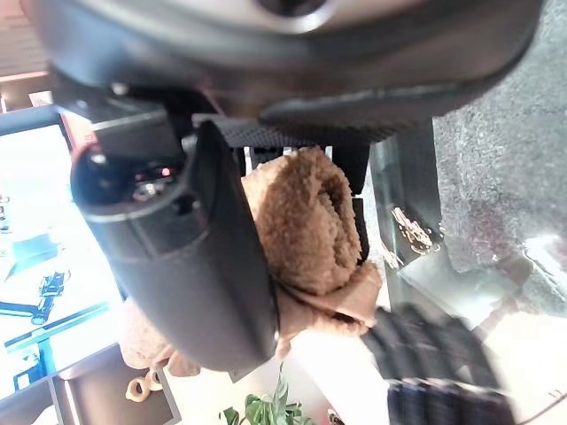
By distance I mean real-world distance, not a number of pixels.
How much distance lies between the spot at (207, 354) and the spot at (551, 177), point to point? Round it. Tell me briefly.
I get 28 cm.

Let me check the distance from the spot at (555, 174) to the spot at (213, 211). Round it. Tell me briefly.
It comes to 28 cm.

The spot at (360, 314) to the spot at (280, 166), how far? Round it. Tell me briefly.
The distance is about 7 cm.

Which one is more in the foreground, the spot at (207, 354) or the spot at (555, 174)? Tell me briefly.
The spot at (207, 354) is nearer the lens.

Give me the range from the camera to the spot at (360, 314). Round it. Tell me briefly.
It's 11 cm away.

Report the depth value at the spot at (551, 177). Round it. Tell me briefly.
21 cm or so.

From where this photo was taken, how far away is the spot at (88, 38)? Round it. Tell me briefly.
The depth is 4 cm.

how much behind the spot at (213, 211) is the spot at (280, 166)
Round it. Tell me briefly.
Around 4 cm, I think.

